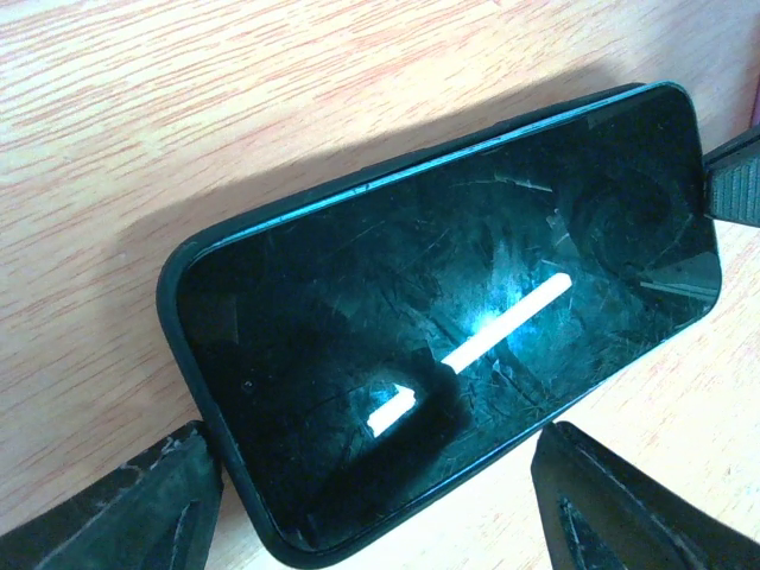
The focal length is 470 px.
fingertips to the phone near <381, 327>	0.0 cm to the right, then 1.9 cm up, then 1.6 cm forward
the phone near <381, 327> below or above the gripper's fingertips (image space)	above
